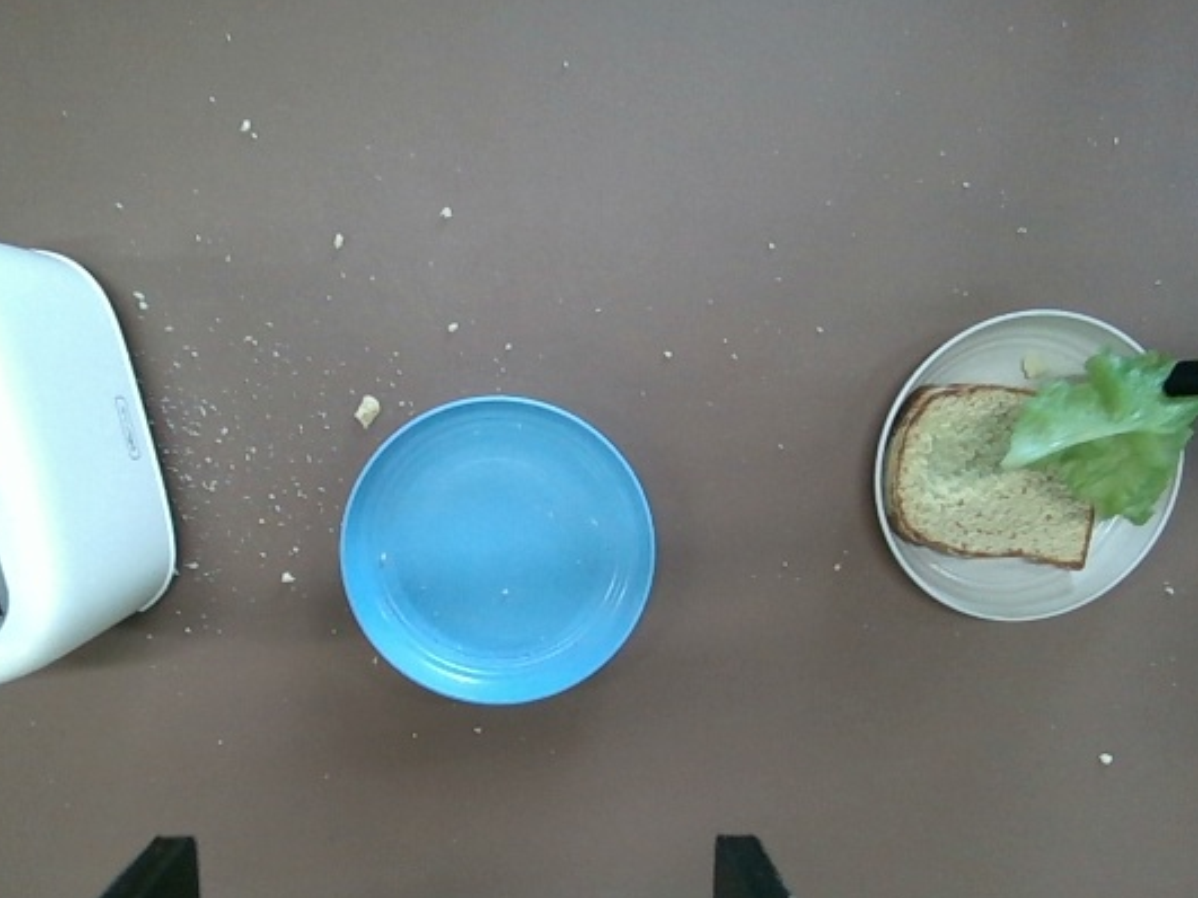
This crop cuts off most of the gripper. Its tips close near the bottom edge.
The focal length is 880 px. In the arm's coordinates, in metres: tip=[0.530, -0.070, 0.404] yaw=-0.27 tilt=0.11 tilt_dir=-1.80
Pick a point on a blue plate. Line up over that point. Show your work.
Blue plate: at (499, 524)
Going straight down, the gripper lands at: (495, 496)
Offset right in the image ≈ 0.002 m
Offset up in the image ≈ -0.018 m
Image right, in the arm's axes = (cos(yaw), sin(yaw)) = (cos(-0.27), sin(-0.27)) = (0.964, -0.267)
Image up, in the arm's axes = (-sin(yaw), cos(yaw)) = (0.267, 0.964)
Move = offset right · image right + offset up · image up = 0.002 · (0.964, -0.267) + (-0.018) · (0.267, 0.964) = (-0.003, -0.018) m
Target = tip + move = (0.530, -0.070) + (-0.003, -0.018) = (0.527, -0.088) m
Length of the move = √((-0.003)² + (-0.018)²) = 0.018 m
Lined up before moving (within 0.02 m)? 0.018 < 0.02, so yes
